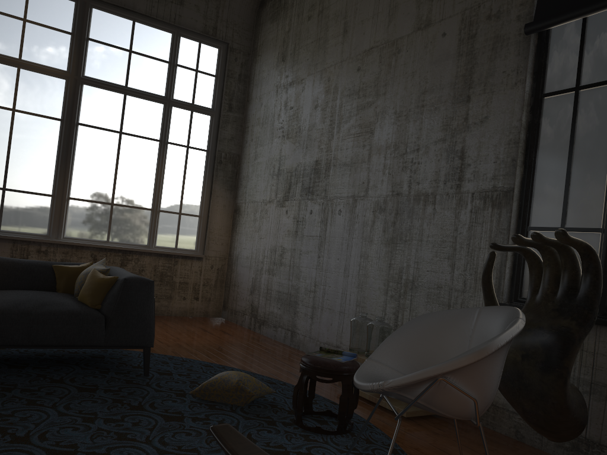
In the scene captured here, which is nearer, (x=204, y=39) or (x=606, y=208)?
(x=606, y=208)

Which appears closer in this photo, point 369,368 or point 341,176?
point 369,368

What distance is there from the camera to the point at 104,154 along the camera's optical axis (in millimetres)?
7446

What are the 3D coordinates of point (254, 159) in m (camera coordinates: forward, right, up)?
(8.02, -0.75, 1.29)

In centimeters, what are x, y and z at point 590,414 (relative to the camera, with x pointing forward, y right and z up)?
(342, 187, -111)

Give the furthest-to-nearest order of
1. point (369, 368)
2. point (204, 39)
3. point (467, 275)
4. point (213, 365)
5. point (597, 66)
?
point (204, 39) → point (213, 365) → point (467, 275) → point (597, 66) → point (369, 368)

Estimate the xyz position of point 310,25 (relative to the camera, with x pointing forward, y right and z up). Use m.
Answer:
(7.00, 0.10, 2.91)

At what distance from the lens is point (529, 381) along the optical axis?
313cm

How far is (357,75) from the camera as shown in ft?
19.6

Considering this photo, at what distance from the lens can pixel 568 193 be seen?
382 cm

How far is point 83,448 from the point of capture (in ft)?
9.32

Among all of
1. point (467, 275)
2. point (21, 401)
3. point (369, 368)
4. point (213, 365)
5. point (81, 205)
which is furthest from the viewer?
point (81, 205)

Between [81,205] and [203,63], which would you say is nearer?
[81,205]

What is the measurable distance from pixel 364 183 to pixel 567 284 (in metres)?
2.82

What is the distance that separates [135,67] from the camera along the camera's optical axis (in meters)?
7.62

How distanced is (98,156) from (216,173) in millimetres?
1764

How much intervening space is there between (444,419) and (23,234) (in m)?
5.76

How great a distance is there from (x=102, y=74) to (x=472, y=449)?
6.68 meters

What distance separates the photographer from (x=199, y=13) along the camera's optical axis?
8011 mm

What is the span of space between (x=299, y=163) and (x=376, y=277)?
221cm

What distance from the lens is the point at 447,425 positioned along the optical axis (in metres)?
4.02

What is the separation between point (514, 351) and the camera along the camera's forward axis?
10.5ft

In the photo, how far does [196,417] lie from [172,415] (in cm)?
17
